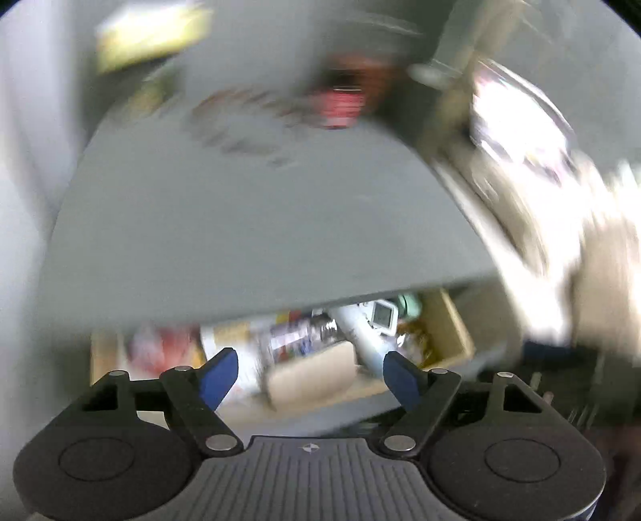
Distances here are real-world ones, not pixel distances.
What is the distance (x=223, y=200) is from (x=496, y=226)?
1.301ft

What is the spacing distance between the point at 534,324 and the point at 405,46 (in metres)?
0.472

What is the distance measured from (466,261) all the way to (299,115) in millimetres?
330

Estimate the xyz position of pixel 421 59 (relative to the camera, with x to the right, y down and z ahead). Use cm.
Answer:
(16.7, -34.2, 33.3)

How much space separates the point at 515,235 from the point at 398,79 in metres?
0.321

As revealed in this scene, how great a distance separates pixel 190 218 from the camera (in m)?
0.271

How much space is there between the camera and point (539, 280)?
14.55 inches

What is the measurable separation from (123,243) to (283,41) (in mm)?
459

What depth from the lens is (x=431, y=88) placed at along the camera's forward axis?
1.153 ft

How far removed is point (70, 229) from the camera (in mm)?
230

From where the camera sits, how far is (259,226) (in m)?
0.283

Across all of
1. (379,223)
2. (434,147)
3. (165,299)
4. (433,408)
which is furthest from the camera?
(434,147)

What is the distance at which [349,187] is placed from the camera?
34.0cm

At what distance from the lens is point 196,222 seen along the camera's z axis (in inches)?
10.64

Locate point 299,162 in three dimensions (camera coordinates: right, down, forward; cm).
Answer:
(-1.6, -15.0, 34.6)

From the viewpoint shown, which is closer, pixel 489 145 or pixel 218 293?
pixel 218 293

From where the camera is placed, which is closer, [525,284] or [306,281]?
[306,281]

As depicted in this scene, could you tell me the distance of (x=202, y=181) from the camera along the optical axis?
300mm

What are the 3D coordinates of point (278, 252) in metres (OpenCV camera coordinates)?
(-0.031, -0.029, 0.273)

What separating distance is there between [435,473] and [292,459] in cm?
3.0

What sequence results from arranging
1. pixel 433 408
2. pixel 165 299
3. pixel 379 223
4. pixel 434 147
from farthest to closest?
pixel 434 147, pixel 379 223, pixel 165 299, pixel 433 408

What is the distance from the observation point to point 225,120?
376mm

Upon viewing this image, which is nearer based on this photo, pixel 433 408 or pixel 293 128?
pixel 433 408
